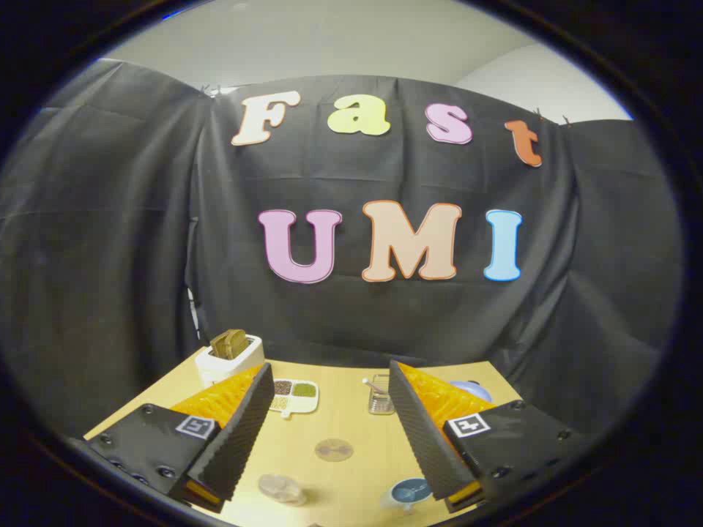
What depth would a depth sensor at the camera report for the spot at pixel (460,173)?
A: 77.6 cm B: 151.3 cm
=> A
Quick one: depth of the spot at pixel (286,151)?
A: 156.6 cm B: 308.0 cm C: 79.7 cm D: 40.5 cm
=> C
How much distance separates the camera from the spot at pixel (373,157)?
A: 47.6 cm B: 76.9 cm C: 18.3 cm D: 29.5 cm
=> B
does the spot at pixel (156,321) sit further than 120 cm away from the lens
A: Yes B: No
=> B
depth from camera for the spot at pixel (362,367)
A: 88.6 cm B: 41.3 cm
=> A
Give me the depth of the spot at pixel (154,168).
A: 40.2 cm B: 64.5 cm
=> B
